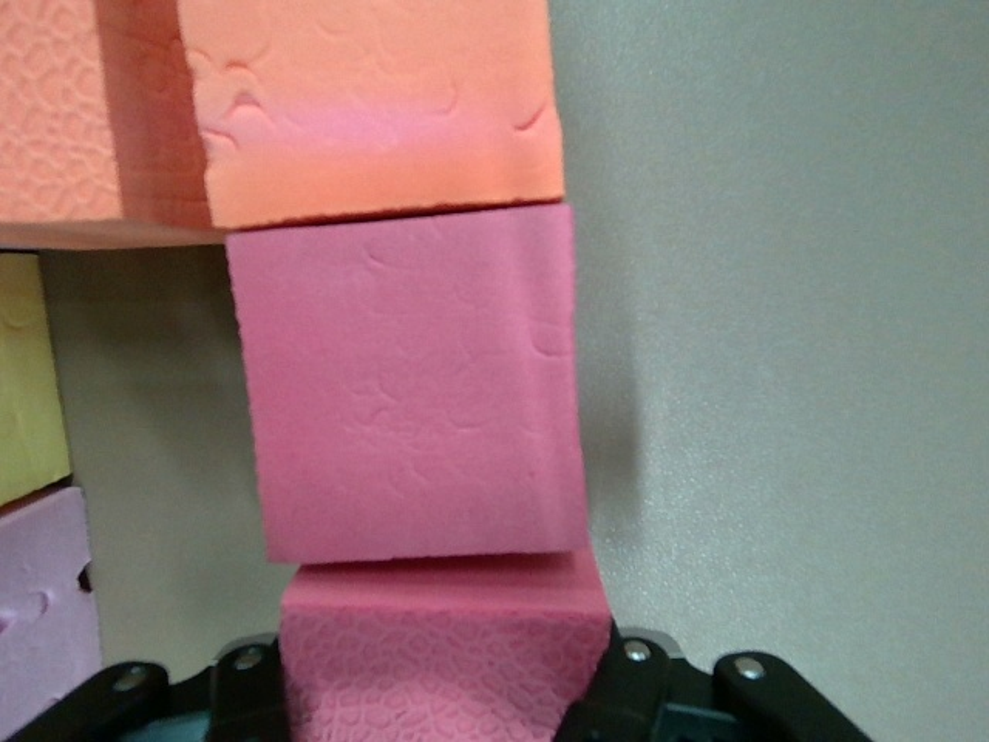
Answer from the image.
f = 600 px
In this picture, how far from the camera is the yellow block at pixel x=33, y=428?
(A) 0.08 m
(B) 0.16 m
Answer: (B) 0.16 m
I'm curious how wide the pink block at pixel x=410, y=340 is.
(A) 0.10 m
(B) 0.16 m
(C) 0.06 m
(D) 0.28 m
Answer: (C) 0.06 m
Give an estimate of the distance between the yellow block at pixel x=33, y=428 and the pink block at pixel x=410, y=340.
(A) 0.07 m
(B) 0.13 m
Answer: (B) 0.13 m
